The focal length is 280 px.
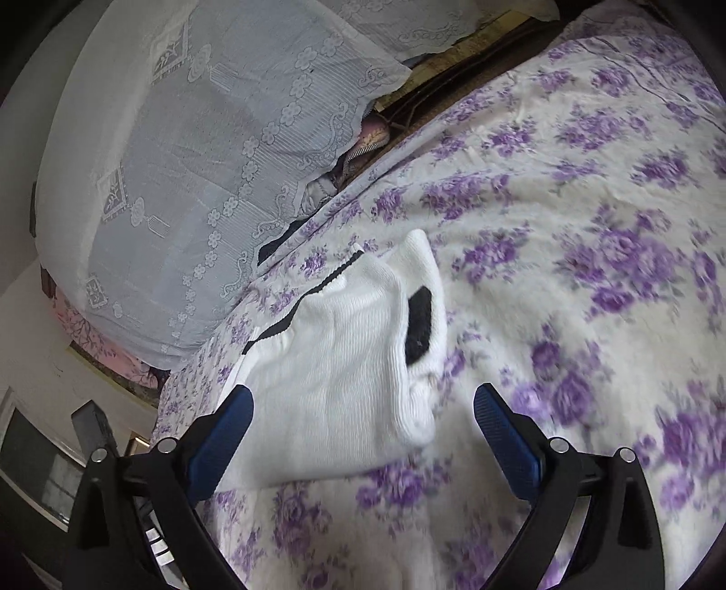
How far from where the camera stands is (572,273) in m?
0.117

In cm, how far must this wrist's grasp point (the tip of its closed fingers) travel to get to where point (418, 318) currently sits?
5.9

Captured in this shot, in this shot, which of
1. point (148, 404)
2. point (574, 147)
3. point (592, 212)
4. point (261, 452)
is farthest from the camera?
point (148, 404)

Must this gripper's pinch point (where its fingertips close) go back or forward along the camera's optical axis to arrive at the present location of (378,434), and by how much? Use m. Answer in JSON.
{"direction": "forward", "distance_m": 0.021}

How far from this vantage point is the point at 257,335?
44.0 cm

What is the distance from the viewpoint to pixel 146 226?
1.954 ft

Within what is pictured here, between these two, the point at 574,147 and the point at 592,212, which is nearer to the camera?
the point at 592,212

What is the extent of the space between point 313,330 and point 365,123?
43.8cm

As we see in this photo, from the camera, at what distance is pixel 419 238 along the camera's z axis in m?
0.235

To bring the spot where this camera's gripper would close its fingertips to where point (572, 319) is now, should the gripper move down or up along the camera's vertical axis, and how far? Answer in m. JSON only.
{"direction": "up", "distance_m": 0.032}

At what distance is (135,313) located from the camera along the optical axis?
0.777 meters

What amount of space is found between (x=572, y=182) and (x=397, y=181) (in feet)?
0.707

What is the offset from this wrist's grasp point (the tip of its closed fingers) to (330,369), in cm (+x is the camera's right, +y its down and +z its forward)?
(-2.9, 1.1, 8.6)

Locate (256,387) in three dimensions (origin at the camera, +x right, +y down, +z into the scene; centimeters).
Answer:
(-13.1, 9.4, 30.7)

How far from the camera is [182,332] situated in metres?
0.849

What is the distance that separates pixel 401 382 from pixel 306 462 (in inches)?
3.77

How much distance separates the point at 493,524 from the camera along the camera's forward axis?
0.080 m

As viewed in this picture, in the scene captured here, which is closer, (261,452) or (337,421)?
(337,421)

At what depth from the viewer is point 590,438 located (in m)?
0.071

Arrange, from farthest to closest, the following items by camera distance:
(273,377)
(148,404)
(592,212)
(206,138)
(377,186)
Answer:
(148,404)
(206,138)
(377,186)
(273,377)
(592,212)

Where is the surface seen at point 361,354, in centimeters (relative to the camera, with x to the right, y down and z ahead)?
(-0.3, 3.2, 19.4)

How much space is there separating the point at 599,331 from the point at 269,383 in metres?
0.295

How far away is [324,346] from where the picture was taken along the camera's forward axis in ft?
0.792

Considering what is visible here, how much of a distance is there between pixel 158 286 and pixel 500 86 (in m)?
0.984

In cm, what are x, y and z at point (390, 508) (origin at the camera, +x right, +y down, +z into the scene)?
(1.3, 10.2, 11.6)

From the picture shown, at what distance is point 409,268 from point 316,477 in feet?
0.567

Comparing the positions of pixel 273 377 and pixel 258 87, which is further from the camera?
pixel 258 87
